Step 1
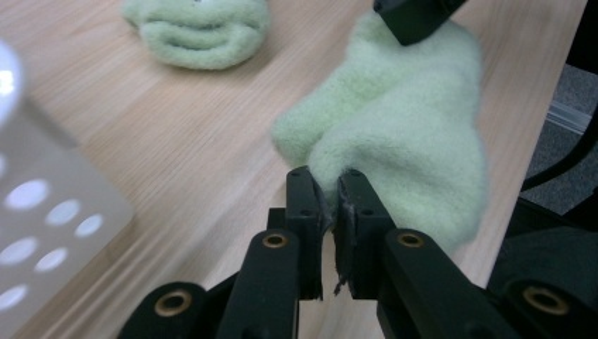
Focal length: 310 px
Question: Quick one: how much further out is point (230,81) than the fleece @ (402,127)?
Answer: I'd say 3 inches.

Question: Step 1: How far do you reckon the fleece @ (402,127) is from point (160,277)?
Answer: About 4 inches, straight-line.

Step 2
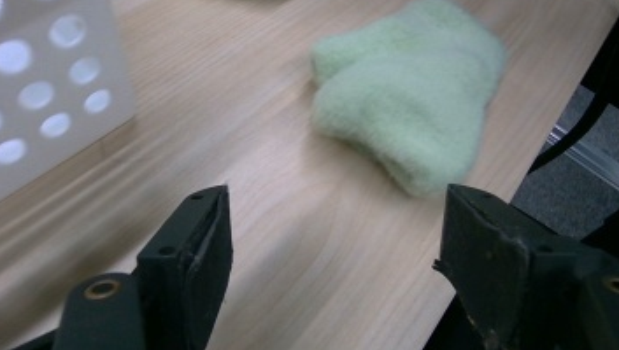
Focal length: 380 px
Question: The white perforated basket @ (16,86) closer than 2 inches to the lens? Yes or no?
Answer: no

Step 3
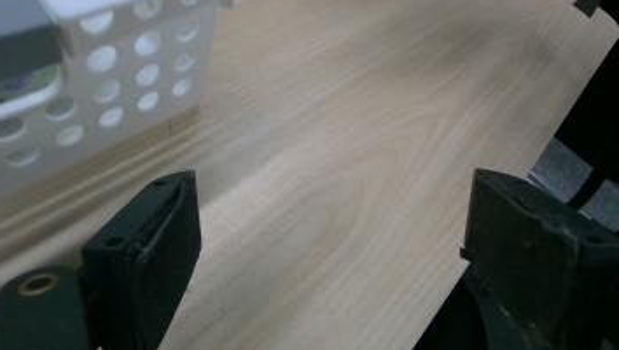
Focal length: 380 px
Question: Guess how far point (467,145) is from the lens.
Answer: It's 9 inches away.

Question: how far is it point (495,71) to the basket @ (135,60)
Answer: 10 inches

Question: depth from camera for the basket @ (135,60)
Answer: The basket @ (135,60) sits about 5 inches away.

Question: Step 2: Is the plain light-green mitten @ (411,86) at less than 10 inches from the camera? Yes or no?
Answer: yes

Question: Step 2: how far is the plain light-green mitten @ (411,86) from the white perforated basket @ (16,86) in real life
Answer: The distance is about 5 inches.

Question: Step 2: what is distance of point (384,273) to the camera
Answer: It's 6 inches away.

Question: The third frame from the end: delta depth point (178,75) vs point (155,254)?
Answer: Point (178,75) is farther by 2 inches.

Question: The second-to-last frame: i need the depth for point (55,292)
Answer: I'd estimate 5 inches.

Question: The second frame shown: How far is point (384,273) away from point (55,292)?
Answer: 4 inches

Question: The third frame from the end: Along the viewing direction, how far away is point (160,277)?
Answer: It's 5 inches away.

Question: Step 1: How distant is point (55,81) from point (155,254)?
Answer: Somewhere around 5 inches.

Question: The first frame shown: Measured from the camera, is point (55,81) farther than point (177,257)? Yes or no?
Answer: yes

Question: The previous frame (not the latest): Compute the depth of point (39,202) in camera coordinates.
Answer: 5 inches from the camera.

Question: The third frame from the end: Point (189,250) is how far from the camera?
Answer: Point (189,250) sits about 5 inches away.

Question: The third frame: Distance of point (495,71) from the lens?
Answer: Depth: 11 inches.

